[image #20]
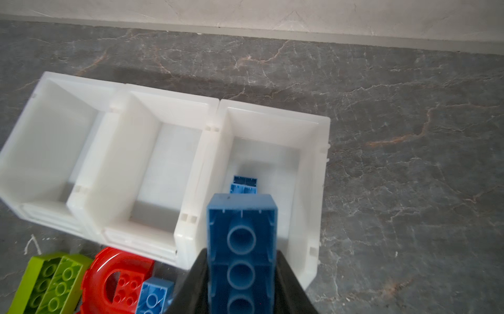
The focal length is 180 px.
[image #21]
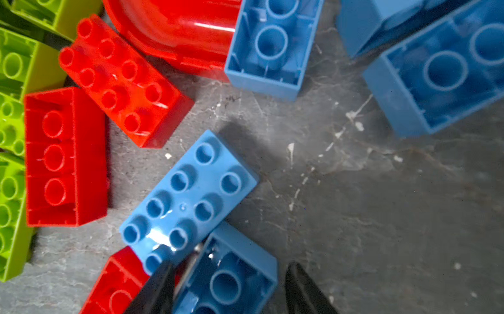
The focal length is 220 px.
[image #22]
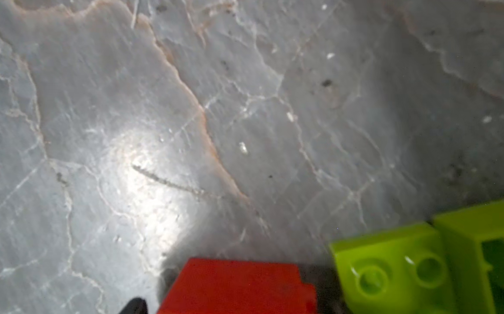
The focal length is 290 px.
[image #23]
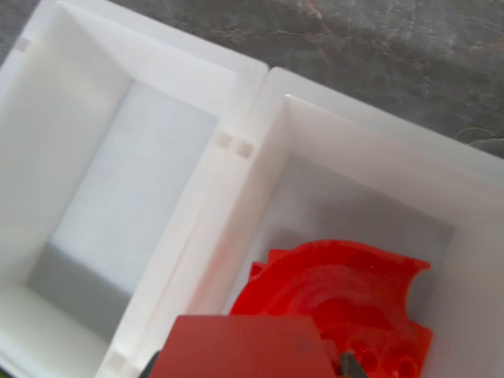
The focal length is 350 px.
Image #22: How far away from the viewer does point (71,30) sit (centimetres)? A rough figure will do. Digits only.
10
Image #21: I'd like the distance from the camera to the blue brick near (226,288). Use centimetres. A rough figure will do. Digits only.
9
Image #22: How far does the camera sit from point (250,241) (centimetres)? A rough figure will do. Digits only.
10
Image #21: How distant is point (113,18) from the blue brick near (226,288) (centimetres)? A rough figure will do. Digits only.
13
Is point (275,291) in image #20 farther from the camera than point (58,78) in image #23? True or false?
false
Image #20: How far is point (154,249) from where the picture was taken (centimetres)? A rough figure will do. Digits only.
20
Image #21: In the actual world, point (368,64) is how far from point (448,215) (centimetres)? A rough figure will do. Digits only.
7
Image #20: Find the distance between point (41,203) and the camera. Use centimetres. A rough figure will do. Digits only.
23
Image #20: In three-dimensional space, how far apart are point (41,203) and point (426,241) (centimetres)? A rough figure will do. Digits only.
49
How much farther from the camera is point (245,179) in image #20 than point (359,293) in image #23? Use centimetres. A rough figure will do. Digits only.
7
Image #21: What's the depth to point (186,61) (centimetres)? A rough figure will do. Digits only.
10
